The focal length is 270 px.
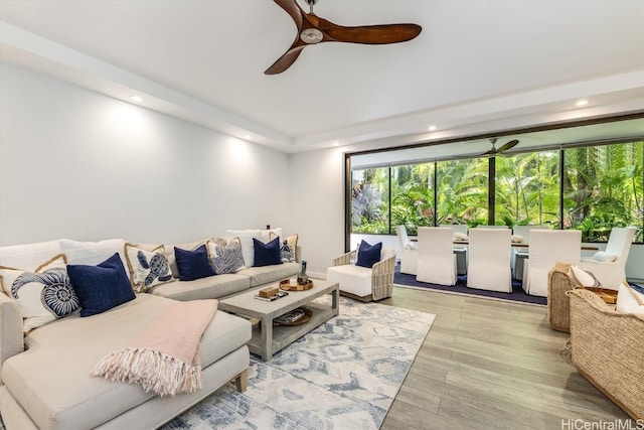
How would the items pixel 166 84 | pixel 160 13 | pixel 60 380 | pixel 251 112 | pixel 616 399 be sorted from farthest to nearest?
pixel 251 112 > pixel 166 84 > pixel 160 13 > pixel 616 399 > pixel 60 380

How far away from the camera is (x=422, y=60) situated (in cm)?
268

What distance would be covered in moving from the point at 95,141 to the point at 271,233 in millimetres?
2507

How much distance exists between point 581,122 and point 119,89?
18.6 feet

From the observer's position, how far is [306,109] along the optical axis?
392 cm

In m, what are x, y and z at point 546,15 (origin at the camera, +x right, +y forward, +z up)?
(1.70, 2.06, 1.50)

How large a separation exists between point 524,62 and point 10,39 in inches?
179

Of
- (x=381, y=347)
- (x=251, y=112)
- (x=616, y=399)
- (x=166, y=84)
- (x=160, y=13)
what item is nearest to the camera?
(x=616, y=399)

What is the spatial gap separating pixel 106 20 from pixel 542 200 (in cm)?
769

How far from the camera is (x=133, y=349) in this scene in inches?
56.1

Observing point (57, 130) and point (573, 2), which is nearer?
point (573, 2)

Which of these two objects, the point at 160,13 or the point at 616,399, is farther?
the point at 160,13

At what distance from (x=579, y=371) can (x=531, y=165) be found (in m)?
5.36

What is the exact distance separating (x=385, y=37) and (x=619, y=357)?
101 inches

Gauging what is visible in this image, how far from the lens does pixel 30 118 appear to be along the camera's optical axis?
2.54m

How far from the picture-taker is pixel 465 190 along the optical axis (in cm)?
672

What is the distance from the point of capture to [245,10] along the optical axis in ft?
6.57

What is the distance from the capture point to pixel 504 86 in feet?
10.6

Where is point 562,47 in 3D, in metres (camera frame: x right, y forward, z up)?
(2.19, 2.47, 1.52)

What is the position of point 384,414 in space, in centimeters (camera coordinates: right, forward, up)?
(39, 169, -124)

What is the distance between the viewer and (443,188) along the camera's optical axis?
6.98 m

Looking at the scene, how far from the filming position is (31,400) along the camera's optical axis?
1.20 m

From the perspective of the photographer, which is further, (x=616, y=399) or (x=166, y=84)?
(x=166, y=84)
